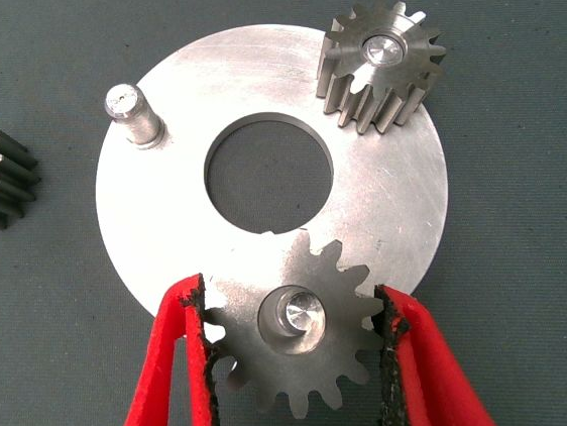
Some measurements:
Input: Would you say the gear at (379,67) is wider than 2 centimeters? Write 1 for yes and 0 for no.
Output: 1
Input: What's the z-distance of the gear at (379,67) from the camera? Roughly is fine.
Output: Its depth is about 5 inches.
